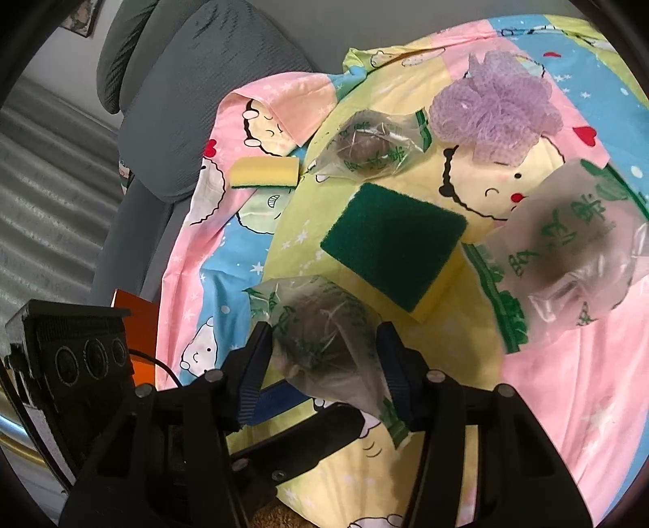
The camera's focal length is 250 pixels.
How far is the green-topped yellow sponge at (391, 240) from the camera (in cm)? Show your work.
Real size ≈ 6.1 cm
Opposite edges: (364, 280), (420, 200)
Size in pixels = √((420 − 364)² + (280 − 200)²) = 98 px
Distance from the camera = focal length × real size ÷ size in pixels = 250 × 6.1 ÷ 98 = 15.6 cm
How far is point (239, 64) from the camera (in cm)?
29.0
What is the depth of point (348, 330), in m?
0.100
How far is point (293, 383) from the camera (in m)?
0.115
